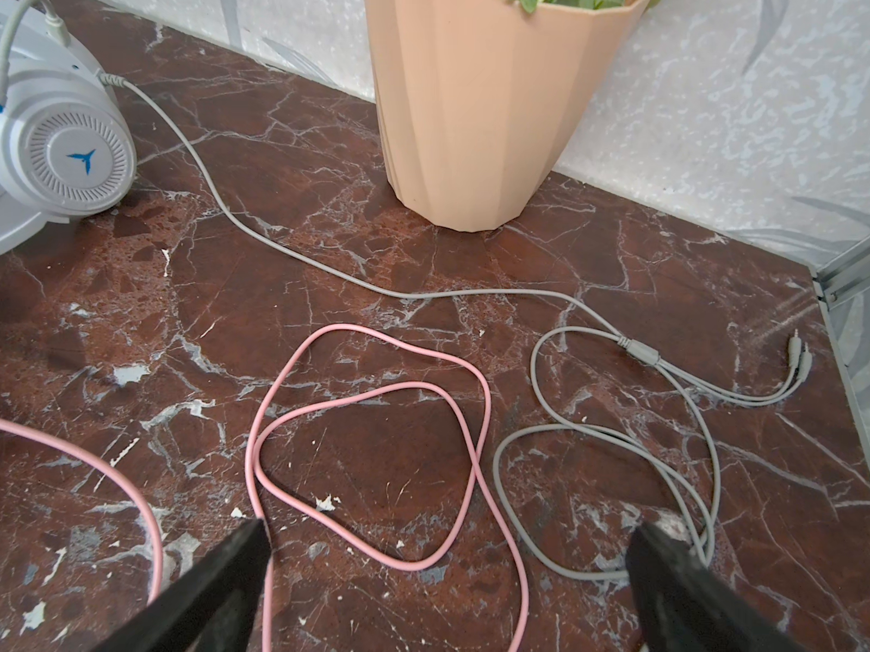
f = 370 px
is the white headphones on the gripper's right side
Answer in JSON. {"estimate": false}
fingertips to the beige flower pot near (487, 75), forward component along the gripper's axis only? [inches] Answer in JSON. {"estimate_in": 8.0}
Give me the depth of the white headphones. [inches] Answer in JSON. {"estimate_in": 9.3}
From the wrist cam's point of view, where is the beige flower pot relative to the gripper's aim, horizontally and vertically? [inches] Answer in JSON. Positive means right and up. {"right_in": 1.2, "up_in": 4.6}
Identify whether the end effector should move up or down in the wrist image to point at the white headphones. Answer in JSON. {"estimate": "up"}
